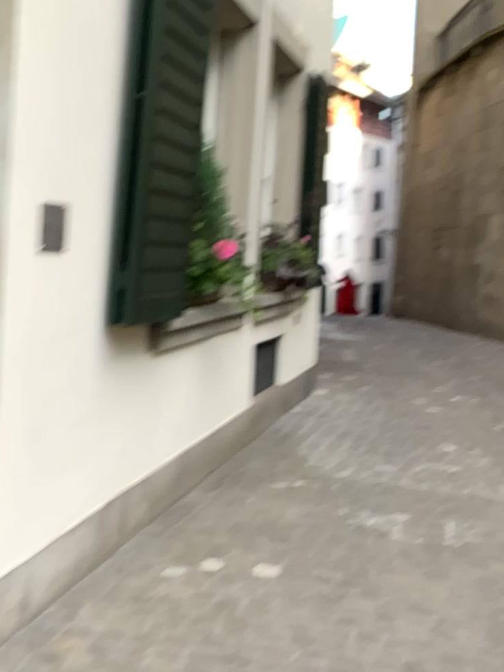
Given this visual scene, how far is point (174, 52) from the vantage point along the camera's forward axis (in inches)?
150

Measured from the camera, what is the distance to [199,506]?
15.2 feet

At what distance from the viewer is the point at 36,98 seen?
298cm

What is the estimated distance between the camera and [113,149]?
3580 millimetres

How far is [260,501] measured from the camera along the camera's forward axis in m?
4.84

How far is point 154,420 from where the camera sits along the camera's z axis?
13.7ft

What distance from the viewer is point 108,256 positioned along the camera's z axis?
3629mm

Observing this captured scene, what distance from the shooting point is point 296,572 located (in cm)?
396

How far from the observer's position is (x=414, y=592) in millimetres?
3842

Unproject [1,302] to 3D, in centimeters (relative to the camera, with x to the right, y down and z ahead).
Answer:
(-68, -9, 296)
